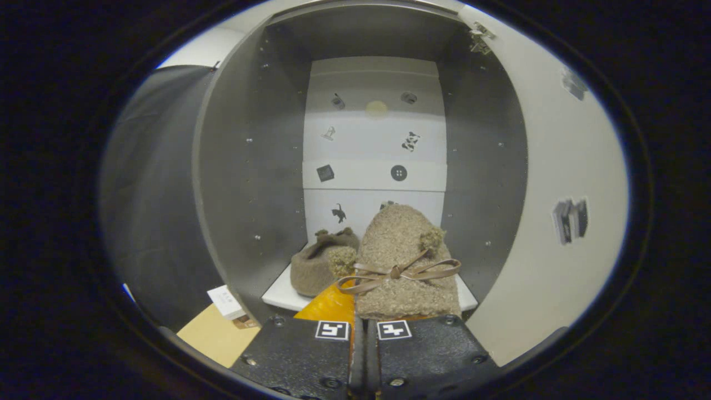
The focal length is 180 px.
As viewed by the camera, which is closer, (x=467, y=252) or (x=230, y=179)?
(x=230, y=179)

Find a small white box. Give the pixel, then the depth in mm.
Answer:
[225, 300], 376 mm

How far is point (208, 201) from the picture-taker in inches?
6.10

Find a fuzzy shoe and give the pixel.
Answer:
(405,261)

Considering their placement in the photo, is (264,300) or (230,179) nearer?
(230,179)

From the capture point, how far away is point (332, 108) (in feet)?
1.27

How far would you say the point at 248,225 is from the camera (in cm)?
23.4

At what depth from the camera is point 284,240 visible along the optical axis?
1.142ft

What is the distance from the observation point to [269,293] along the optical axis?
0.816 ft

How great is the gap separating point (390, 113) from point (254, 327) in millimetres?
821

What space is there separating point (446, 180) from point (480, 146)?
173 mm

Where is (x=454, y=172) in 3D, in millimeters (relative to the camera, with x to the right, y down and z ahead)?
(206, -89, 362)

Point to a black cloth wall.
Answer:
[150, 194]

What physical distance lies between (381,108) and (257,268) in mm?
465

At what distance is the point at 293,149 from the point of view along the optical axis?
37.0 cm

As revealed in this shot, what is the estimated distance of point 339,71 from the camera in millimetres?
355

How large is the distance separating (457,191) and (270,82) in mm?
450

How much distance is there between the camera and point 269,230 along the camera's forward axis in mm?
292

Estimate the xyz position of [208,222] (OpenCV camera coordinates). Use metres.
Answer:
(-0.179, 0.020, 0.155)

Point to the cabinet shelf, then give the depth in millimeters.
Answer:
(277, 291), 256 millimeters
